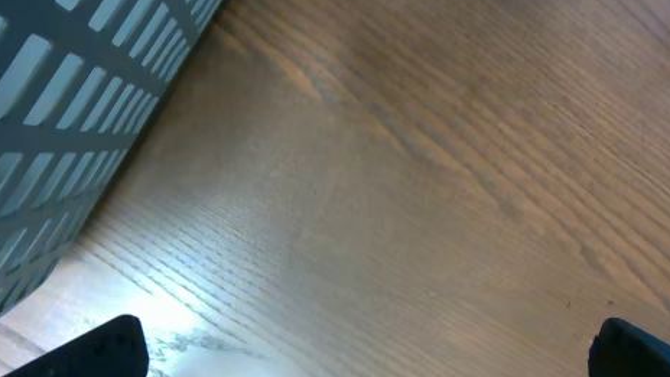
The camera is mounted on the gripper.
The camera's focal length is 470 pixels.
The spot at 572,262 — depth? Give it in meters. 0.373 meters from the camera.
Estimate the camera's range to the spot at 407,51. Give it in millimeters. Close to 354 millimeters.
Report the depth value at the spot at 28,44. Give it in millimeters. Its depth is about 130 millimeters.
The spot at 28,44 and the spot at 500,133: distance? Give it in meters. I get 0.317 meters.
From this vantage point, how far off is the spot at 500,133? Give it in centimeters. Around 36.4 centimeters.
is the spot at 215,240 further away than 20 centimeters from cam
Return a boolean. true
